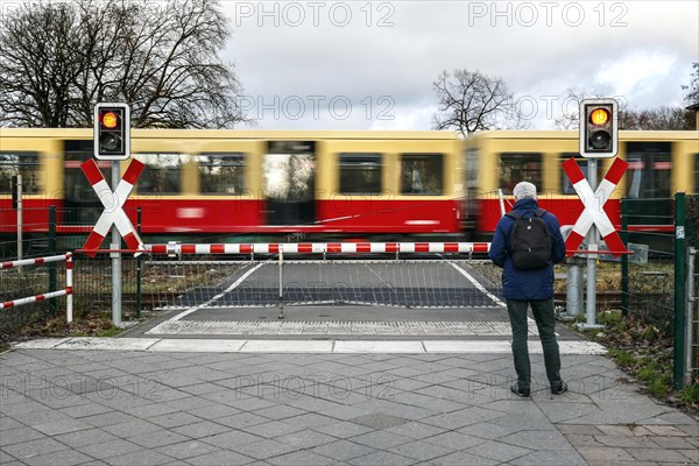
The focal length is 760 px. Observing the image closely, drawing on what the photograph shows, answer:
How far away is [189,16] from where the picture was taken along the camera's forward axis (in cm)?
4041

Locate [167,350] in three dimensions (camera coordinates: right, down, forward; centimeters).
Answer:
(-202, 130, 838)

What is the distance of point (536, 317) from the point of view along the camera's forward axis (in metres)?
6.65

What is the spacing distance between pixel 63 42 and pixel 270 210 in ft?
70.6

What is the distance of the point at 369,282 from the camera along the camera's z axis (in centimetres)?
1398

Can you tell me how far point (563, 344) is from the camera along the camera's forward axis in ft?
28.7

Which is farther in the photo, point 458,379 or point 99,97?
point 99,97

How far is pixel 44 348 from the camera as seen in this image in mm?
8414

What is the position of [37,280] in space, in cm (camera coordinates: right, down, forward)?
(-412, 62, 998)

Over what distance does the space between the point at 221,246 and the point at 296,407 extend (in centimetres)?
544

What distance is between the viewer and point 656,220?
34.8 ft

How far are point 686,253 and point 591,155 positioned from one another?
3532 mm

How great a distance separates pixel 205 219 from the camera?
19641 mm

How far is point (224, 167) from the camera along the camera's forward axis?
19.5 metres

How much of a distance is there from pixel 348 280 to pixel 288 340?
5.26m

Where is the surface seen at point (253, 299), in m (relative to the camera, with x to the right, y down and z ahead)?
(-1.59, 1.11, 12.48)

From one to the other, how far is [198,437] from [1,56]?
1387 inches

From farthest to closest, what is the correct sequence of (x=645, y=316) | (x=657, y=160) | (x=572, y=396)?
1. (x=657, y=160)
2. (x=645, y=316)
3. (x=572, y=396)

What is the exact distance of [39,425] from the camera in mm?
5508

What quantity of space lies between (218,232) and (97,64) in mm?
20481

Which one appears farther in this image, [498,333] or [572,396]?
[498,333]

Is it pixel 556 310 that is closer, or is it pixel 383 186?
pixel 556 310

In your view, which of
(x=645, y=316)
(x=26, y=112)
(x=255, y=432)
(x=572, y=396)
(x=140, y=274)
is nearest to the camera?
(x=255, y=432)
